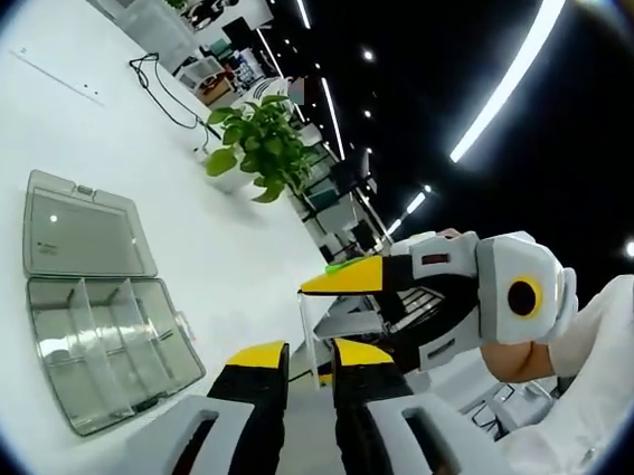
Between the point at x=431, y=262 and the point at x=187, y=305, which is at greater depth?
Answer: The point at x=187, y=305
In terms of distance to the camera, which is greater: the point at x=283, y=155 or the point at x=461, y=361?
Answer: The point at x=461, y=361
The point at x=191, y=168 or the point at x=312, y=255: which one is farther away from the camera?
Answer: The point at x=312, y=255
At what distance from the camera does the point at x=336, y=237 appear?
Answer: 225.6 in
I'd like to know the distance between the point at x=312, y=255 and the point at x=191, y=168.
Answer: 39.2 in
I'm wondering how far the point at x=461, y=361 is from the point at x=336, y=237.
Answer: 165.5 in
